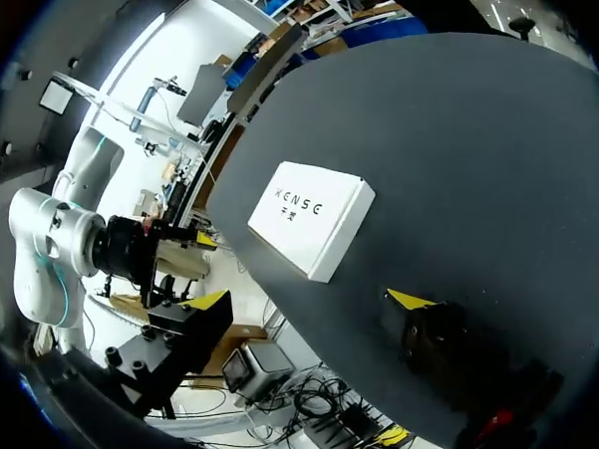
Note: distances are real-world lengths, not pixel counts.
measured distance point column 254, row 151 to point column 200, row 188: 41.0 inches
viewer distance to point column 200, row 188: 57.3 inches
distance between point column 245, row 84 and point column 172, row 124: 68.1 inches
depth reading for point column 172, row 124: 98.2 inches
